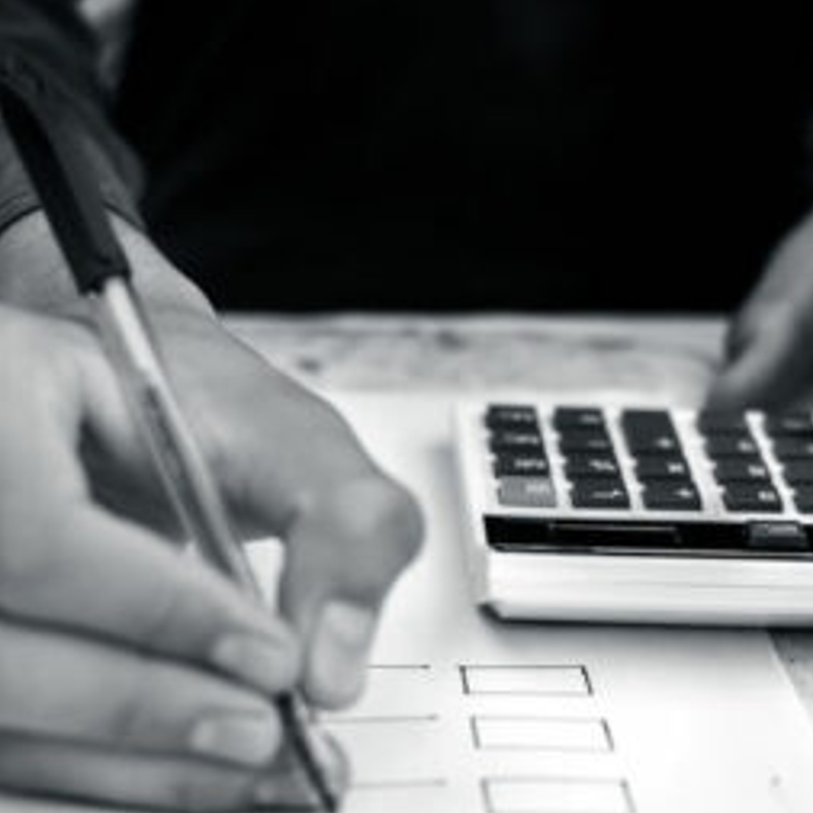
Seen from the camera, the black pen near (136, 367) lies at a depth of 20.9in.
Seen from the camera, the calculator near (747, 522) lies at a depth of 24.1in.
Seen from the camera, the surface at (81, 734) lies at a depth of 20.1in.
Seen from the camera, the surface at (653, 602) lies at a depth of 23.3in.
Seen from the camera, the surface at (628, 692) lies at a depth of 22.6in.
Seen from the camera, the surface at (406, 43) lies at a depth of 35.5in.
